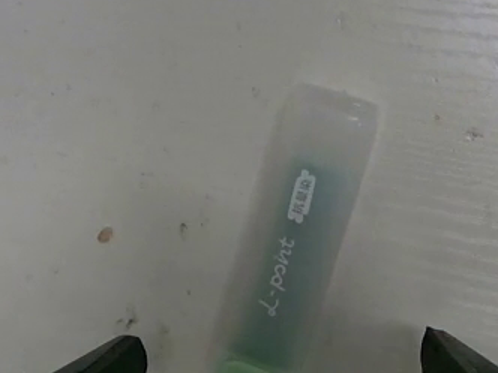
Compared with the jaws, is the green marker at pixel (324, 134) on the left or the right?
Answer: Pretty sure it's right.
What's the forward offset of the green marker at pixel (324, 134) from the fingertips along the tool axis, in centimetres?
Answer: Close to 4.8 cm.
